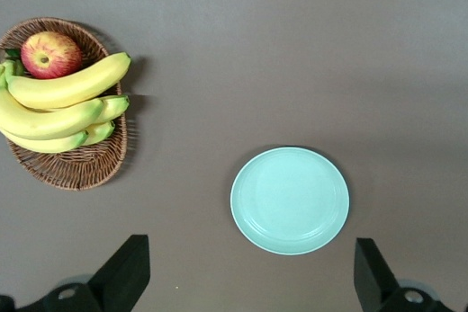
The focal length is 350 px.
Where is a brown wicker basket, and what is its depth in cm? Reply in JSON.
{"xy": [70, 167], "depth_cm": 59.8}
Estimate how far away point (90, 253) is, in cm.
66.0
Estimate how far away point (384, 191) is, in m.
0.601
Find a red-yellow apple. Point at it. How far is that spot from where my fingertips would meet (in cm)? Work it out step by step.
Where the fingertips would meet: at (252, 257), depth ≈ 16.4 cm
Red-yellow apple: at (49, 52), depth ≈ 49.8 cm
Ahead = object depth - fingertip depth = 49.8 - 16.4 = 33.4 cm
Right of the fingertips ≈ -31.3 cm
Down from the fingertips ≈ -16.8 cm
Straight-line distance = √(ahead² + right² + down²) = √(33.4² + (-31.3)² + (-16.8)²) = 48.8 cm
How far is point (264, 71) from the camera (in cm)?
55.9
